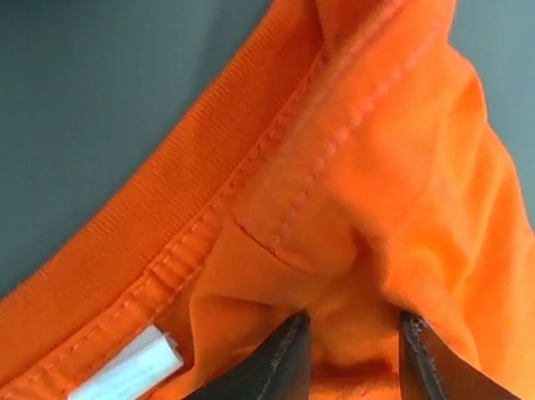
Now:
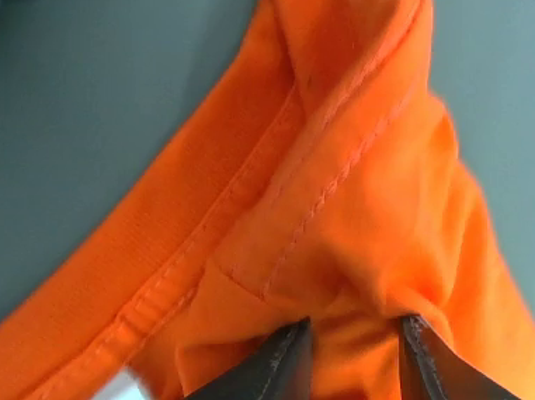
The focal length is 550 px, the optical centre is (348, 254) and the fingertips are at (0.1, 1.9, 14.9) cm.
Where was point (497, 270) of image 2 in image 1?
[527, 244]
